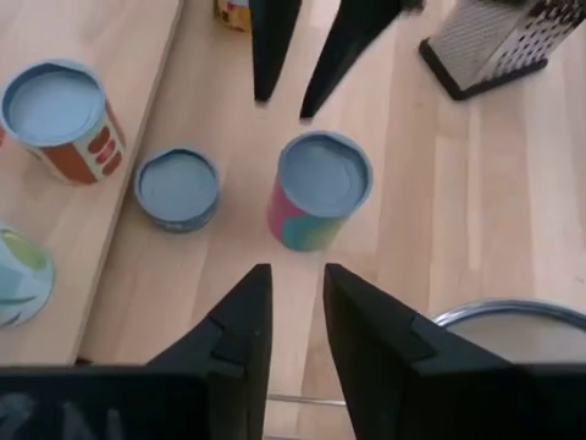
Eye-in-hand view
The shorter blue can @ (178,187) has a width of 6 cm.
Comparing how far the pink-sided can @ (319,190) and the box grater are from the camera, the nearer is the pink-sided can.
